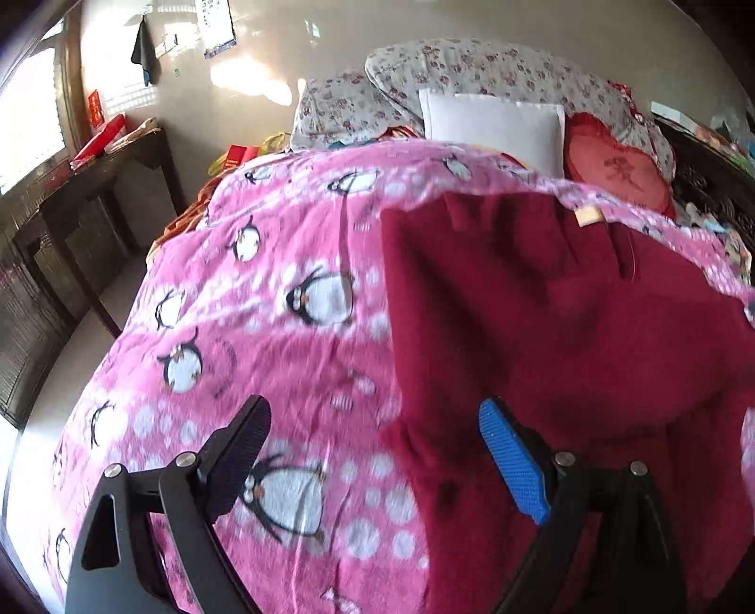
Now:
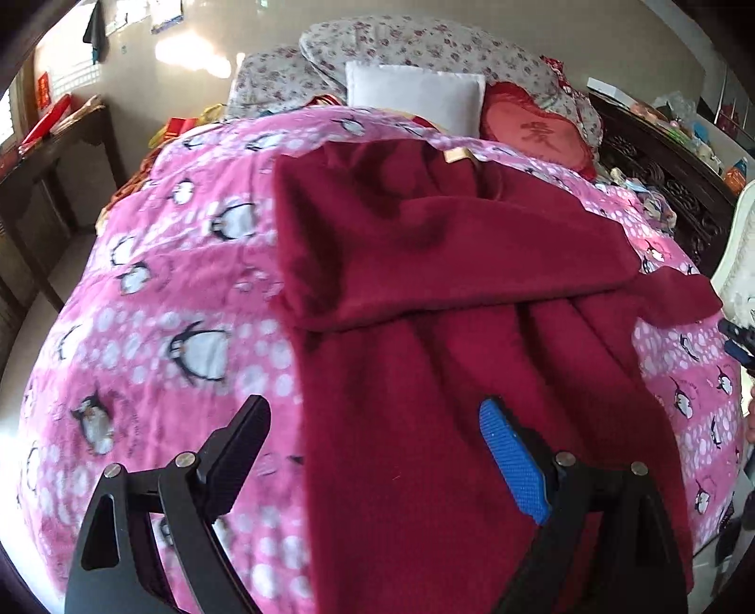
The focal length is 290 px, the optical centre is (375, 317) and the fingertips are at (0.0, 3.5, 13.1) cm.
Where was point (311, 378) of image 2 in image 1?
[443, 541]
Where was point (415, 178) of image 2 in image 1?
[554, 249]
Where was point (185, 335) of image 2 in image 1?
[261, 471]
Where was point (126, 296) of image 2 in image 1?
[170, 394]
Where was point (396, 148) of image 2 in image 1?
[526, 206]
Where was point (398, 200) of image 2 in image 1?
[543, 284]
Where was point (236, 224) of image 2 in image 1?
[325, 302]
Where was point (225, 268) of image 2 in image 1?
[313, 372]
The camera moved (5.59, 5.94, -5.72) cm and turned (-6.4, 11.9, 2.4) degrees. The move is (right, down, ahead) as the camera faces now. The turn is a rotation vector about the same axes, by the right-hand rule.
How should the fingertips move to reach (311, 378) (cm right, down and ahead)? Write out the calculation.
In image 1: (443, 541)
Lens distortion: too large to triangulate
Estimated depth ≈ 18.2 cm
Right of the camera ≈ -4.2 cm
Down from the camera ≈ 3.9 cm
Offset = (right, down, depth) − fingertips = (-4.2, 3.9, 18.2) − (0.0, 3.5, 13.1) = (-4.2, 0.4, 5.1) cm
Between the fingers? no
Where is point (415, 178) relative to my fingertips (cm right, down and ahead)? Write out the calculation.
In image 1: (554, 249)
Lens distortion: too large to triangulate
Estimated depth ≈ 26.7 cm
Right of the camera ≈ 4.0 cm
Down from the camera ≈ -14.0 cm
Offset = (right, down, depth) − fingertips = (4.0, -14.0, 26.7) − (0.0, 3.5, 13.1) = (4.0, -17.5, 13.6) cm
Between the fingers? no
